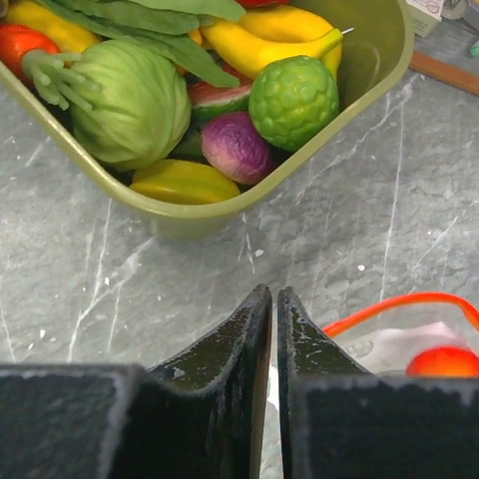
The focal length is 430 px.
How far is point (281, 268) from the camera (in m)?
0.440
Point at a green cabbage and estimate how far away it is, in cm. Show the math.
Position in the image: (130, 130)
Edge pixels: (129, 43), (129, 168)
Span in the image = 168 - 43 = 125 px
Physical span ≈ 9.2 cm
Depth = focal length × physical span / span in the image = 430 × 9.2 / 125 = 31.6 cm
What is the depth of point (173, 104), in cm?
33.4
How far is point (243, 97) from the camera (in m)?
0.388
